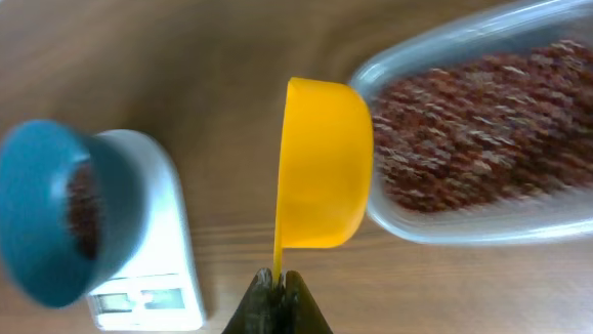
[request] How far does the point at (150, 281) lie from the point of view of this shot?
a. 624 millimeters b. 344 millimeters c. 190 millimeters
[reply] b
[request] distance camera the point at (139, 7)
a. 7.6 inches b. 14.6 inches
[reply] b
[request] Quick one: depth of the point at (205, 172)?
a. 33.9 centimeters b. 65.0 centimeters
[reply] a
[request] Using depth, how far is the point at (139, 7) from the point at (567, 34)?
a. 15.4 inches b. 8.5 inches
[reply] a
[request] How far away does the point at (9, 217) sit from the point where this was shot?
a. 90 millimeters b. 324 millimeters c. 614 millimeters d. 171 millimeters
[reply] b
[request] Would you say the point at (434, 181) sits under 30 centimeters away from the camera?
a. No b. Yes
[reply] b
